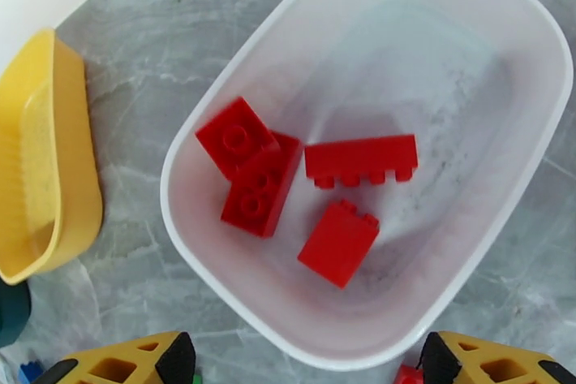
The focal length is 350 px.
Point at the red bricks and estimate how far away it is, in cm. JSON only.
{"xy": [340, 247], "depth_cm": 18.4}
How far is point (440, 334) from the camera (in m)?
0.084
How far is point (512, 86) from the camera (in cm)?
19.9
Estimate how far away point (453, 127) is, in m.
0.209
